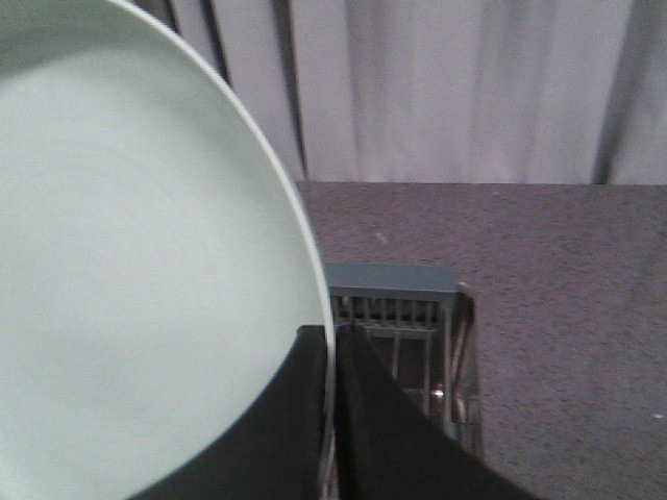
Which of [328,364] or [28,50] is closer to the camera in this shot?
[328,364]

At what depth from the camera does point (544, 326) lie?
1.626ft

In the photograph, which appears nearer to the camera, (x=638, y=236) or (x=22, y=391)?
(x=22, y=391)

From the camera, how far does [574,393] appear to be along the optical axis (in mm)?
444

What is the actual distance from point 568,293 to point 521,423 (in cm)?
15.6

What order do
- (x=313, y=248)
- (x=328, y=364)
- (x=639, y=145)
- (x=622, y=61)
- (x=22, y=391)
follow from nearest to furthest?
(x=328, y=364), (x=313, y=248), (x=22, y=391), (x=622, y=61), (x=639, y=145)

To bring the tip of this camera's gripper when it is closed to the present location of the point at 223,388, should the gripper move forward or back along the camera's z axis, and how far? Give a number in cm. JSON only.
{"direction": "forward", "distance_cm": 1.8}

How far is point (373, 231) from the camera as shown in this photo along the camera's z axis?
620 mm

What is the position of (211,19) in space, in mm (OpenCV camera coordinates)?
(-139, -244, 580)

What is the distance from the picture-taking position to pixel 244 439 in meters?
0.07

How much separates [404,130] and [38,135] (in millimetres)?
537

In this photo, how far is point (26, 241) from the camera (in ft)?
0.48

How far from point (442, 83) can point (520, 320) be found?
27.2cm

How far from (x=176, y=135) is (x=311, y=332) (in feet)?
0.20

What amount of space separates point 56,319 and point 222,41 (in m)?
0.51

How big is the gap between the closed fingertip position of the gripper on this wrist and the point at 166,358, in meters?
0.05

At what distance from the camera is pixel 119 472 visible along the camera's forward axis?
0.483ft

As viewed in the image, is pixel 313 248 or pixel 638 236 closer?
pixel 313 248

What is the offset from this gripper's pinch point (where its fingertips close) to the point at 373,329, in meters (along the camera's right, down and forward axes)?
(0.045, 0.078, 0.478)

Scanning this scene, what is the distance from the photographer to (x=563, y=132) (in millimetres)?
600

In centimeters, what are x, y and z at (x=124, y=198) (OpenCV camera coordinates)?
(-5.6, -1.0, 13.8)

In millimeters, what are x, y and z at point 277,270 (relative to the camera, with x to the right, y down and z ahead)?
(-15, 9, 132)

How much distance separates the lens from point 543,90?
572mm

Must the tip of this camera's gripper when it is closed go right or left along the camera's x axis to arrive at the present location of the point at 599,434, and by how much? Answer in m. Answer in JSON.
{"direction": "right", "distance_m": 0.210}

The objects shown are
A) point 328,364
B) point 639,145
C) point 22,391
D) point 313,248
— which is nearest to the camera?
point 328,364

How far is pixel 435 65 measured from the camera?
1.867 feet

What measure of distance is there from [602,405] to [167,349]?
40.9 cm
